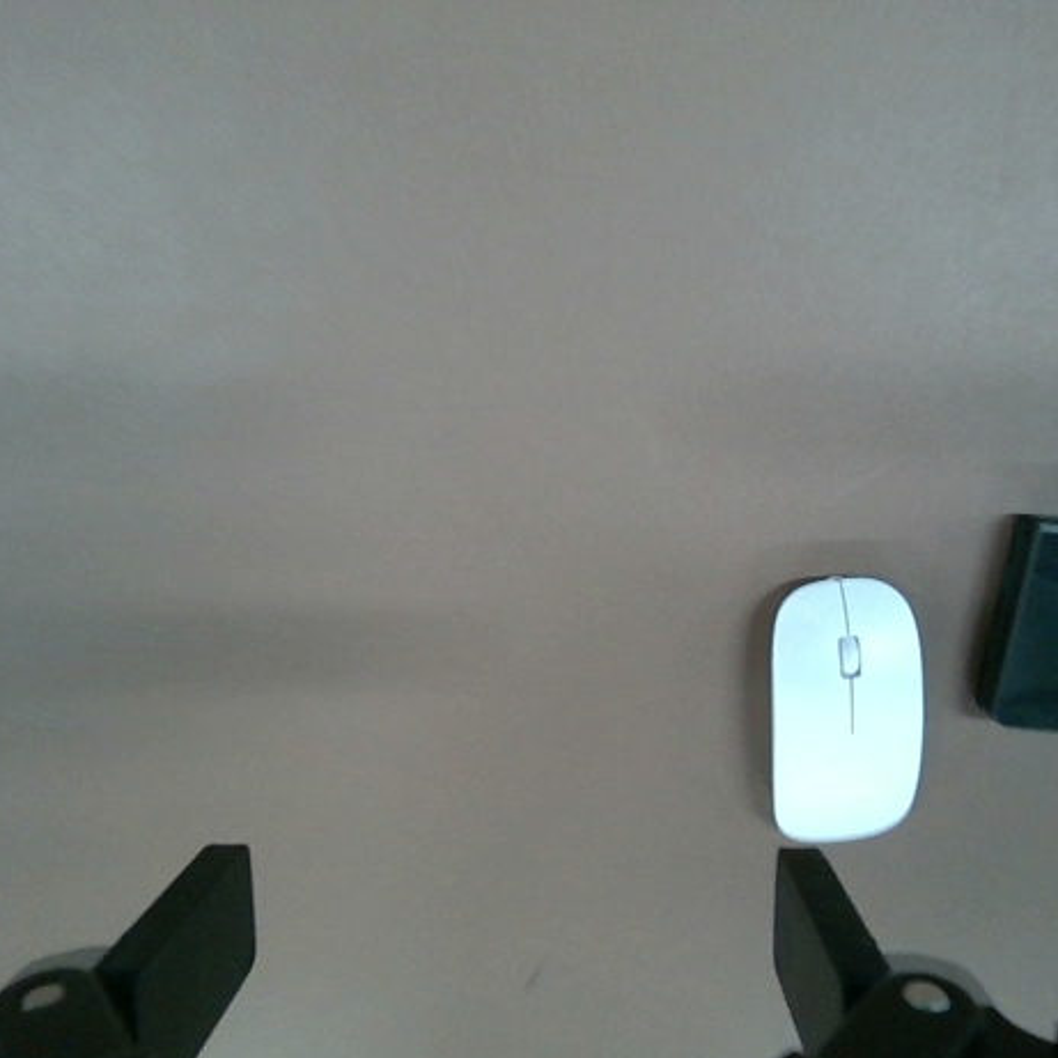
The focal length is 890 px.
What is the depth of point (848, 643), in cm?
32.4
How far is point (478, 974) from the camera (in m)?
0.385
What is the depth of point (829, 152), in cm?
29.8
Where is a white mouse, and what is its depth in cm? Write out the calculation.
Pixel: (845, 636)
Opposite edges: (772, 710), (923, 710)
Size in the image = 923 − 772 = 151 px
Physical size ≈ 5.6 cm
Depth = focal length × physical size ÷ size in the image = 890 × 5.6 ÷ 151 = 33.0 cm
